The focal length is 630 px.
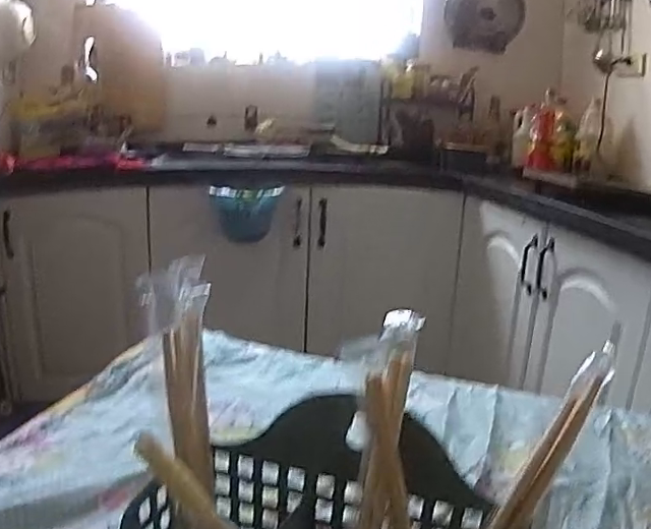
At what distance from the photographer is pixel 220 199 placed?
1471mm

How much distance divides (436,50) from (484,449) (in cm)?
182.5

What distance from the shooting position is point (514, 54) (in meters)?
2.10

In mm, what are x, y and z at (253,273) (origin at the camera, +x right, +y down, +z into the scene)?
(-185, 20, 1618)

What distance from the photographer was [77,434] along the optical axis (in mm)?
543

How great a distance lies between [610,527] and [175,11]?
2062mm

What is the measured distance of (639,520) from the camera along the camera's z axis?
43.3 cm

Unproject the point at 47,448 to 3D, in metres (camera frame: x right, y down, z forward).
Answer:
(-0.257, 0.159, 0.516)

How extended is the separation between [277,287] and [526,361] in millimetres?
667

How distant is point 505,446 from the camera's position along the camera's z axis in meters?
0.54

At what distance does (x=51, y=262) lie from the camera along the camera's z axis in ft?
5.01

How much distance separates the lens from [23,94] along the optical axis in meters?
1.88

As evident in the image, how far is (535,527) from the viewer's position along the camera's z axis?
0.42 m

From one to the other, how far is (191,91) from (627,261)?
1554mm

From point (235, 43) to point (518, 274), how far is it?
1.28m

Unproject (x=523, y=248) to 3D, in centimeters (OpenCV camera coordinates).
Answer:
(43.3, -4.7, 133.6)

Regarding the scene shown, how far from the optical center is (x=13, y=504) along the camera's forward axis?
41.2cm

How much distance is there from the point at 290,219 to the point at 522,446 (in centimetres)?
112.7

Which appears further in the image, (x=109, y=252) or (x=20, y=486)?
(x=109, y=252)

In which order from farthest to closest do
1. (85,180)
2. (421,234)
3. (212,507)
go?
(421,234) → (85,180) → (212,507)

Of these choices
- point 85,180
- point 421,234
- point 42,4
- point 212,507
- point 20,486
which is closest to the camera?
point 212,507

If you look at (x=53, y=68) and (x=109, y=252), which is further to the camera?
(x=53, y=68)

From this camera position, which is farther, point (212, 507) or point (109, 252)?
point (109, 252)
